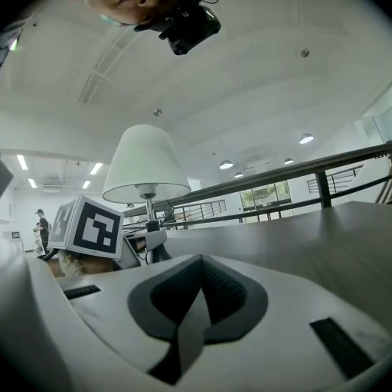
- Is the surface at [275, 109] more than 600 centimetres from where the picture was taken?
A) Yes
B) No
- B
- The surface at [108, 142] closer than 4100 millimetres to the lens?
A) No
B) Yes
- B
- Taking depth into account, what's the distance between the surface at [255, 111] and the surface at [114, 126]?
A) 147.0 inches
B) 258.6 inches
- A
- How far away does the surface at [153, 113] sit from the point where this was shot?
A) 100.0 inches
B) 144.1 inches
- A
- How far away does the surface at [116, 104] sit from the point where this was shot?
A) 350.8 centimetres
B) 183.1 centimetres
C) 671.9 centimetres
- B
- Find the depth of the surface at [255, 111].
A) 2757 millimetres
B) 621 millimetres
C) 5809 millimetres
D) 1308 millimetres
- A
